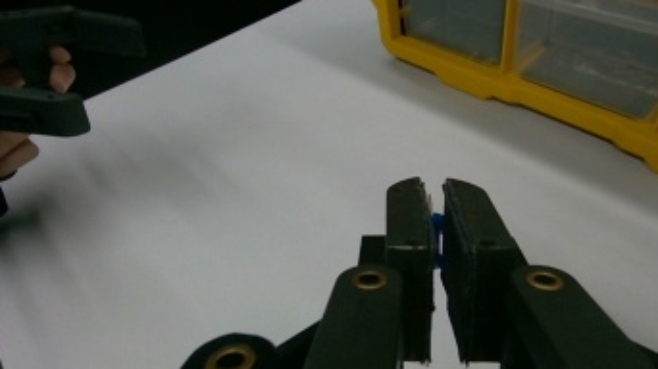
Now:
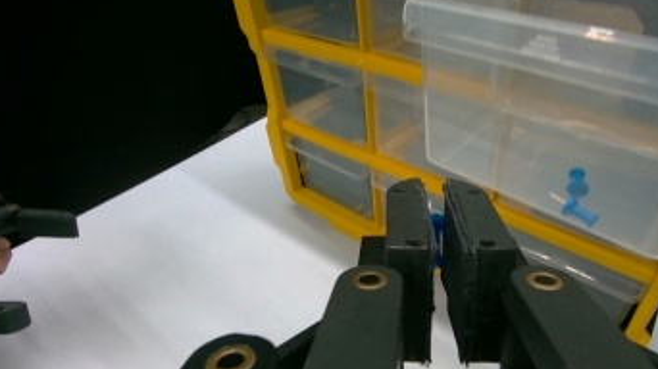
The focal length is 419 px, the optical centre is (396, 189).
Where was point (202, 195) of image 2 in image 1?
[282, 52]
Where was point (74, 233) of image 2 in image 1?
[141, 49]
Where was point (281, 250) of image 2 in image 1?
[379, 105]
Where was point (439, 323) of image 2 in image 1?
[595, 187]
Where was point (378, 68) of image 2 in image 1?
out of view
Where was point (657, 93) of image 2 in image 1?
out of view
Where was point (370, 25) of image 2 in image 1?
out of view
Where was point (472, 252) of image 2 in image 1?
on the gripper
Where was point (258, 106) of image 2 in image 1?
hidden
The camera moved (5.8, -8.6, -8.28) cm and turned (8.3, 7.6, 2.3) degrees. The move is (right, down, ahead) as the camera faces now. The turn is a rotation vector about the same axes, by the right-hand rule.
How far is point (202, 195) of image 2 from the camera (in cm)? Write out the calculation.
In image 1: (282, 52)
Lens distortion: small
Without the rotation = (282, 52) rotated by (-8.3, -7.6, -2.3) degrees = (221, 118)
Parallax in y = 118 − 195 = -77 px
Pixels from centre = 118 − 189 = -71 px
Depth = (focal length × move down − pixels from centre × move ahead) ÷ parallax = (419 × (-8.6) − (-71) × (-8.28)) ÷ (-77) = (-3603.4 − 587.88) ÷ (-77) = -4191.28 ÷ (-77) = 54.4 cm
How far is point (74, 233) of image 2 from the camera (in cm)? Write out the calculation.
In image 1: (141, 49)
Lens distortion: small
Without the rotation = (141, 49) rotated by (-8.3, -7.6, -2.3) degrees = (65, 116)
Parallax in y = 116 − 233 = -117 px
Pixels from centre = 116 − 189 = -73 px
Depth = (focal length × move down − pixels from centre × move ahead) ÷ parallax = (419 × (-8.6) − (-73) × (-8.28)) ÷ (-117) = (-3603.4 − 604.44) ÷ (-117) = -4207.84 ÷ (-117) = 36.0 cm
